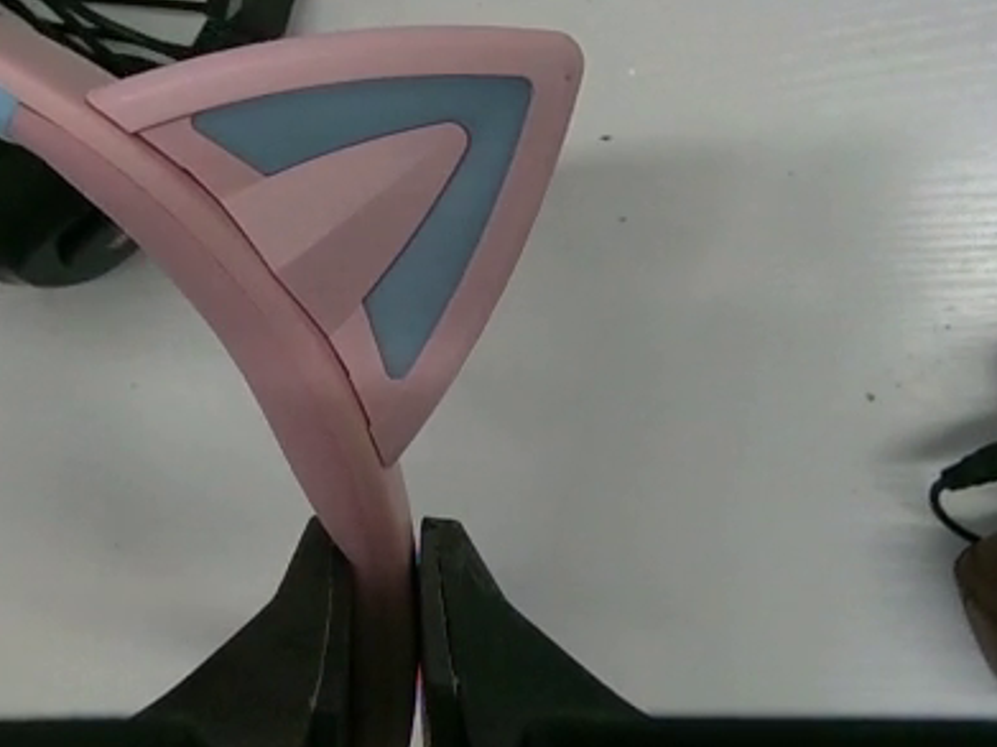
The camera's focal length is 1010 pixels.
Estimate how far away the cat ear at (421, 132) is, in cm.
11.2
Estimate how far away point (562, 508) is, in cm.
31.3
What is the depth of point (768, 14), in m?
0.272
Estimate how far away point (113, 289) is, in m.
0.373
